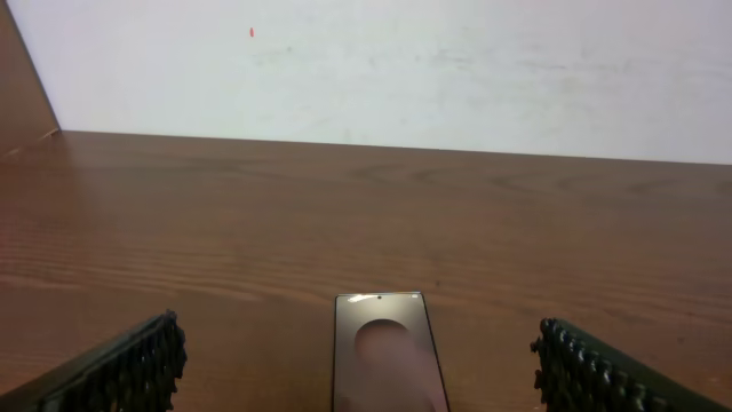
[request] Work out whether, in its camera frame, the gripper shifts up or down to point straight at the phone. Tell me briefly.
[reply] Shift down.
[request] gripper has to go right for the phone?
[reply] yes
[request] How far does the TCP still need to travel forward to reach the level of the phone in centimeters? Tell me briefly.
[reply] Around 11.8 centimetres forward.
